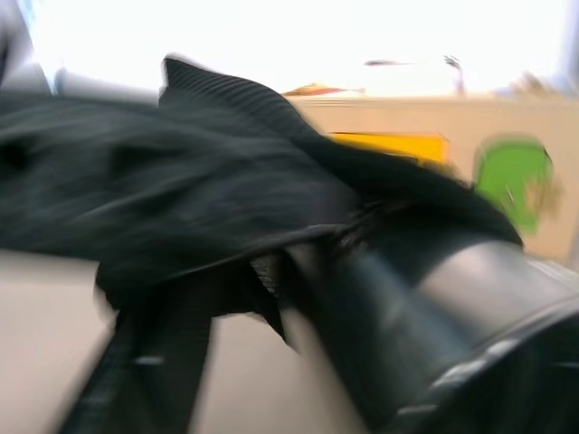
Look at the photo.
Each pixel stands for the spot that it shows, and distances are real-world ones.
est. distance pixel [420, 128] to pixel [384, 255] = 23 centimeters
relative depth pixel [420, 128] wrt pixel [454, 357] = 22 centimeters
depth of pixel [457, 190] = 7 centimeters
pixel [159, 311] distance from lens = 6 centimeters
closest between pixel [384, 255] and pixel [564, 193] = Pixel [384, 255]
pixel [477, 198] observed depth = 8 centimeters
